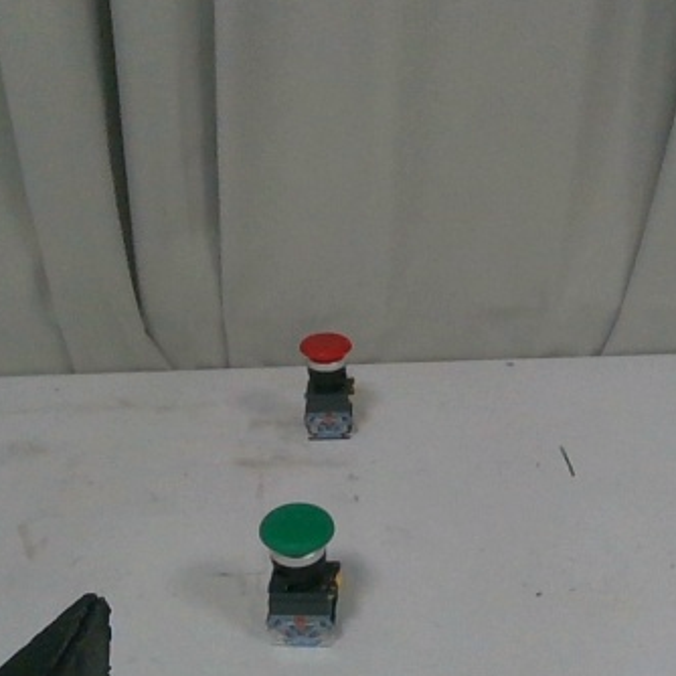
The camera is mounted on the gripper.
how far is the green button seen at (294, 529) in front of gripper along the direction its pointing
10.1 inches.
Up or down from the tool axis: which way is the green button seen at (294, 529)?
Down.
